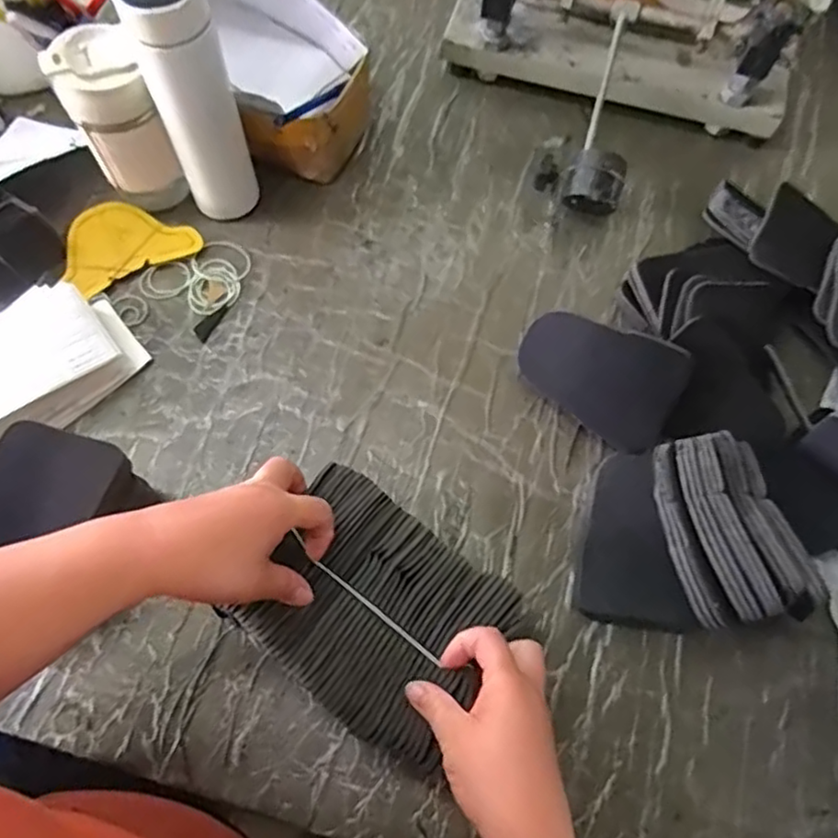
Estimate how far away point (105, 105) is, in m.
0.56
